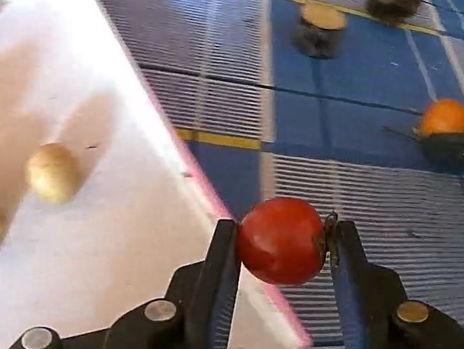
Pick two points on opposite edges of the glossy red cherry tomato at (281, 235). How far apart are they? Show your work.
True size ≈ 2.4 cm
Opposite edges: (281, 197), (281, 284)
Size in the image = 284 − 197 = 87 px
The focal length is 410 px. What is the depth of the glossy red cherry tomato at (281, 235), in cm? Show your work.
Distance from the camera = focal length × true size / size in the image = 410 × 2.4 / 87 = 11.3 cm
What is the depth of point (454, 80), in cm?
32.8
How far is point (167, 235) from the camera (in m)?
0.180
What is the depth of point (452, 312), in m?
0.191
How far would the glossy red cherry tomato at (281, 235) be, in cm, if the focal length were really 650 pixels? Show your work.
Distance from the camera = focal length × true size / size in the image = 650 × 2.4 / 87 = 17.9 cm
